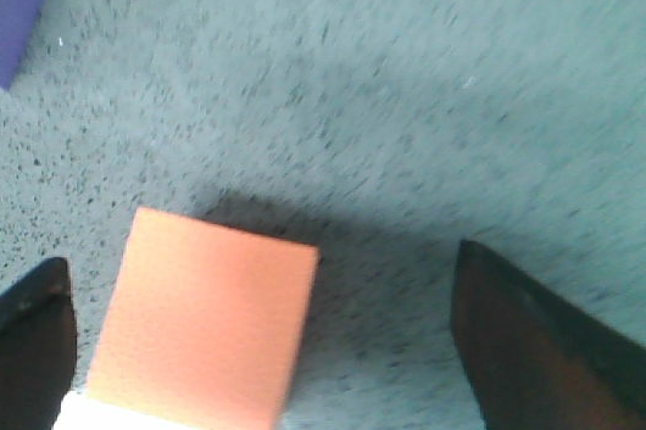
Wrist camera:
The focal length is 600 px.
Measured at the fingertips, my distance to the orange cube is 0.075 meters.
